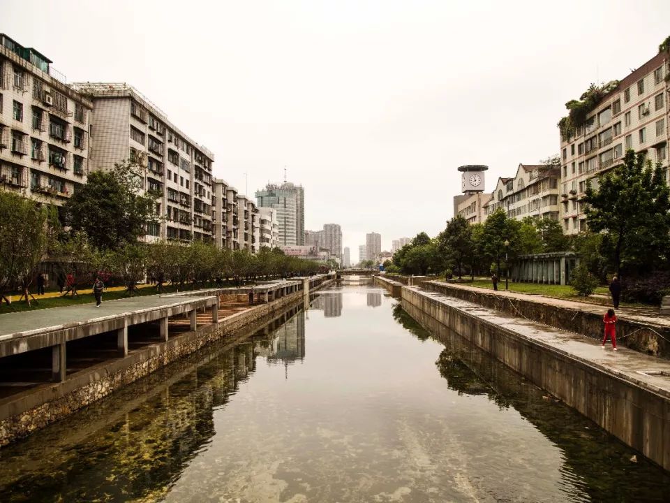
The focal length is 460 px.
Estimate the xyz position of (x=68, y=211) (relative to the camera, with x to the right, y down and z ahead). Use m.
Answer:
(-28.66, -4.31, 49.10)

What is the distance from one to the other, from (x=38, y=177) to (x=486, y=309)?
4706cm

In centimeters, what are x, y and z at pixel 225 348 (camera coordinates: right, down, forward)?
(-722, 643, 3028)

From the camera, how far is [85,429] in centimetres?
1451

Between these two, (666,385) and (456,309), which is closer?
(666,385)

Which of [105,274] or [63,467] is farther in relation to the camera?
[105,274]

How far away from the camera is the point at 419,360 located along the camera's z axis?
2728cm

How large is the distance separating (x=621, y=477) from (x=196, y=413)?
13.3m

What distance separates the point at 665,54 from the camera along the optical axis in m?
48.8

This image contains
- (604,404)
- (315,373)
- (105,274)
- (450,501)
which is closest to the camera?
(450,501)

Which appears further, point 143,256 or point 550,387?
point 143,256

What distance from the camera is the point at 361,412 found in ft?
55.8

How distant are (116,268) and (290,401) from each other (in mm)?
26465

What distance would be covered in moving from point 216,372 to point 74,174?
4317cm

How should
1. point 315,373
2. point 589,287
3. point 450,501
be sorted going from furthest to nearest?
point 589,287, point 315,373, point 450,501

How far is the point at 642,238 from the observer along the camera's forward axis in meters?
26.4

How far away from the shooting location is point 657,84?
5013 centimetres

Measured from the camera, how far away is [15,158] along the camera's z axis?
4496 centimetres

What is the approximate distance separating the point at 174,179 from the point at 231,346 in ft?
172

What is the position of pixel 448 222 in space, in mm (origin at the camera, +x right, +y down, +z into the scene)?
(19393, -4957, 78685)

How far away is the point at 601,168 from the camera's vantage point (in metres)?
62.0

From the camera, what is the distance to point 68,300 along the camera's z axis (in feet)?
102

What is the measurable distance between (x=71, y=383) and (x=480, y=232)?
203ft
